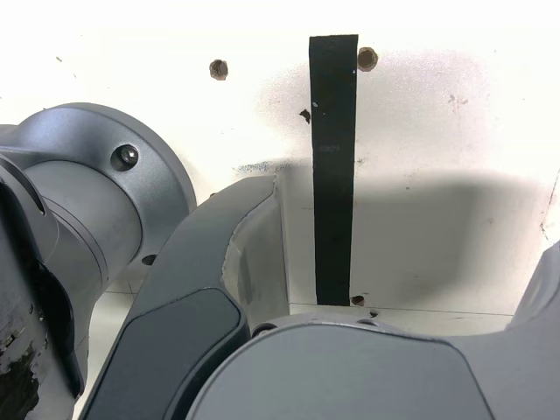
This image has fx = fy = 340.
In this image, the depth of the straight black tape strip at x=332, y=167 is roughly 168mm.
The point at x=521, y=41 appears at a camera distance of 132mm.
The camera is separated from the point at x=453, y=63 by 139mm.
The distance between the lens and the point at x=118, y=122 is 163mm.
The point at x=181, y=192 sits 176mm from the camera.
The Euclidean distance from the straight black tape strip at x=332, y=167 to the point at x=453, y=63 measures 66mm.
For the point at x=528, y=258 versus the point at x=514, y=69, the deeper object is the point at x=528, y=258.
